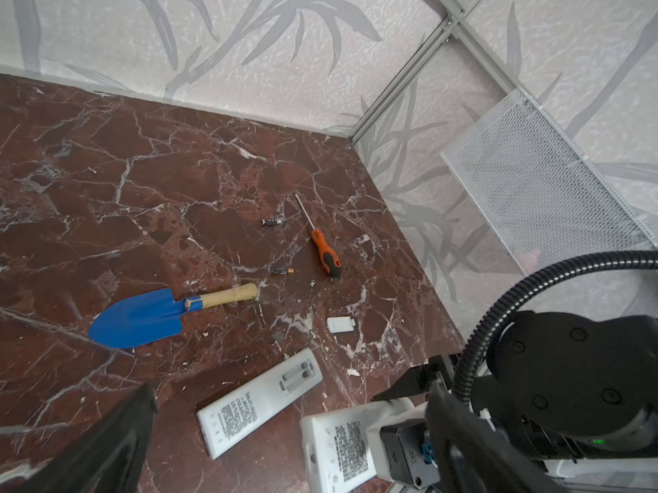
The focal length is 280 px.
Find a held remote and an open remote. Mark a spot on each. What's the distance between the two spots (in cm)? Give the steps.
Held remote: at (337, 448), depth ≈ 20.3 cm
Open remote: at (259, 406), depth ≈ 34.8 cm
Offset in the image plane ≈ 8.8 cm
Depth offset = 34.8 - 20.3 = 14.5 cm
Distance = sqrt(offset in the image plane^2 + depth offset^2) = sqrt(8.8^2 + 14.5^2) = 17.0 cm
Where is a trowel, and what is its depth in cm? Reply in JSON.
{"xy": [152, 315], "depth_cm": 34.0}
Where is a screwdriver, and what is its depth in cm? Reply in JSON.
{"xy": [323, 252], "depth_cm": 54.9}
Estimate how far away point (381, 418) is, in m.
0.24
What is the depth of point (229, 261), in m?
0.45
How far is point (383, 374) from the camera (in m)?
0.51
